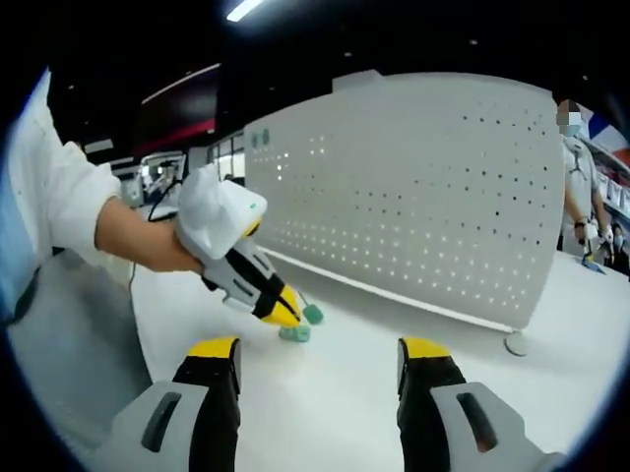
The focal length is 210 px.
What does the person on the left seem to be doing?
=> They seem to be using a hand-held gripper to handle a small green object on the white table.
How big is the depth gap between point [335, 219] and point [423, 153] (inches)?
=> 5.4 inches.
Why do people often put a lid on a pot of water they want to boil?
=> The lid keeps heat in, so the water boils sooner.
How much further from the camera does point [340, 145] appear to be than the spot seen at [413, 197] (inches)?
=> 2.2 inches.
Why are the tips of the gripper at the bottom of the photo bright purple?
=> They aren't purple; the tips of that gripper are yellow.
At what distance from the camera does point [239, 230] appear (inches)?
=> 6.3 inches.
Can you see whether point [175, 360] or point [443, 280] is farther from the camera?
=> Point [443, 280].
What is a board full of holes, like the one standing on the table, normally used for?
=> Hanging tools or other items
